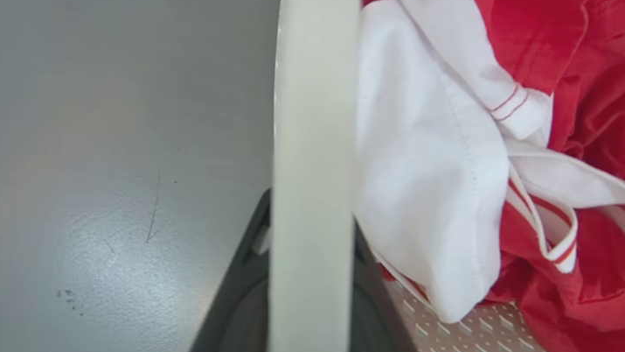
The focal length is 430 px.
<question>farther from camera: the spot at pixel (x=223, y=132) or the spot at pixel (x=521, y=154)? Tell me briefly.</question>
<answer>It's the spot at pixel (x=223, y=132).</answer>
<question>Which has more distance from the camera: the spot at pixel (x=110, y=88) or the spot at pixel (x=560, y=217)? Tell me briefly.</question>
<answer>The spot at pixel (x=110, y=88) is the more distant one.</answer>
<question>quick check: the spot at pixel (x=512, y=54) or the spot at pixel (x=152, y=298) closer to cam? Tell me briefly.</question>
<answer>That's the spot at pixel (x=512, y=54).</answer>
<question>In this picture, how far from the camera is the spot at pixel (x=123, y=158)? Roughly is fine. Tell me briefly.</question>
<answer>It's 203mm away.</answer>
